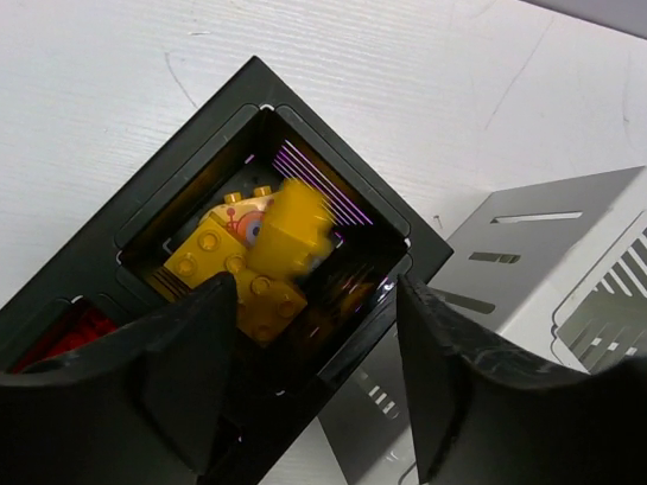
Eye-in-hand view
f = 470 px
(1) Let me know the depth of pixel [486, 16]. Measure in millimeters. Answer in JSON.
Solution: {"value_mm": 325}
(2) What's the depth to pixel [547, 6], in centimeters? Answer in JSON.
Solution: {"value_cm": 33.4}
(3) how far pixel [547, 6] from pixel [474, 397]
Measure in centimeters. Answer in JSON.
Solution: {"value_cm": 36.1}
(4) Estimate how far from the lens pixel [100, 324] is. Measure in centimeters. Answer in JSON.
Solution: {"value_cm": 19.2}
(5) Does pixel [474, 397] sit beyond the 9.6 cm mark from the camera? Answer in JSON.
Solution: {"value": false}
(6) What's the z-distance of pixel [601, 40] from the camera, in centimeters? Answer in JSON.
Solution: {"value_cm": 34.4}
